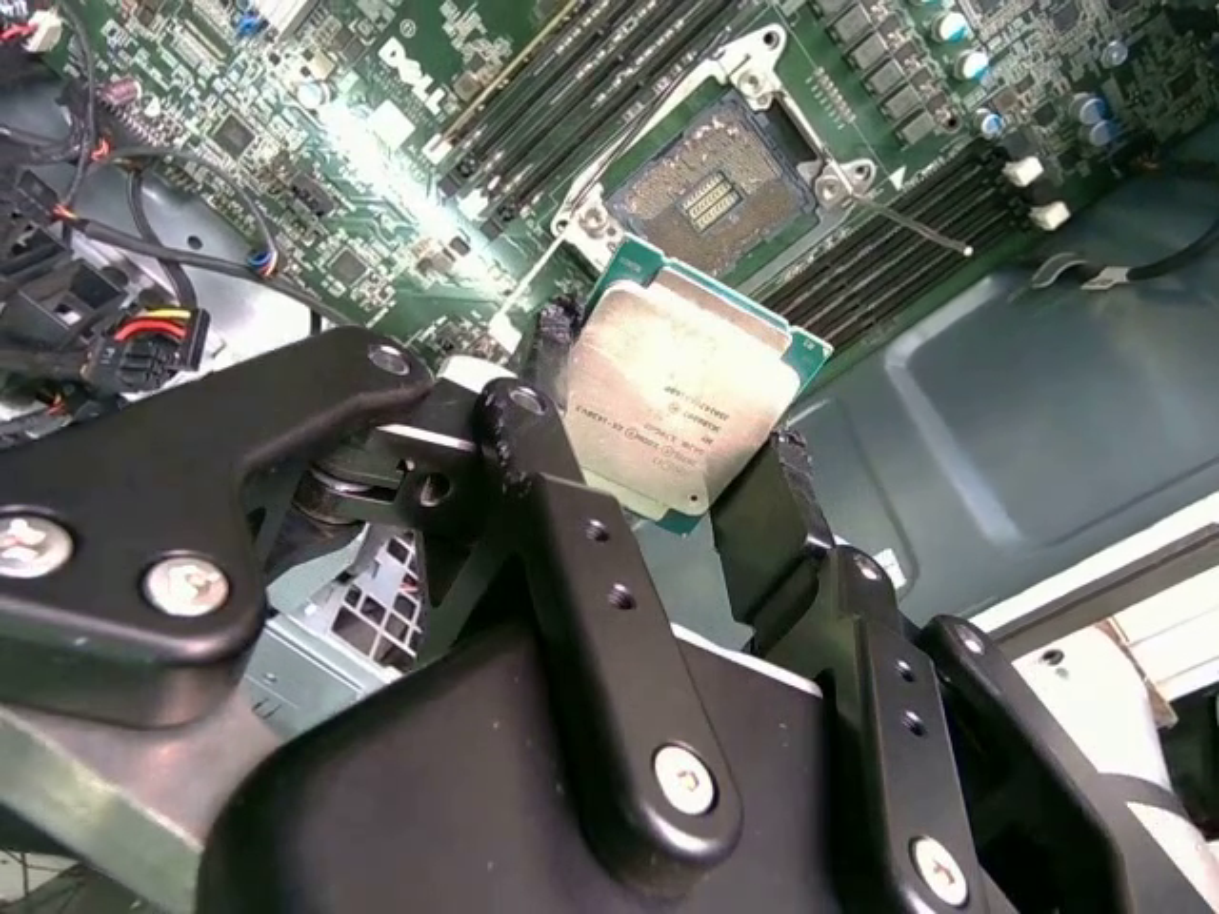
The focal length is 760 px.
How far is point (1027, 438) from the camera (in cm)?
22.5
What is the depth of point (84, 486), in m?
0.064
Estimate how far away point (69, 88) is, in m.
0.258
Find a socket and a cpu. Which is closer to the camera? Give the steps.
Socket: pixel (709, 189), depth ~ 27.1 cm
Cpu: pixel (686, 400), depth ~ 14.5 cm
Depths: 14.5 < 27.1
Closer: cpu
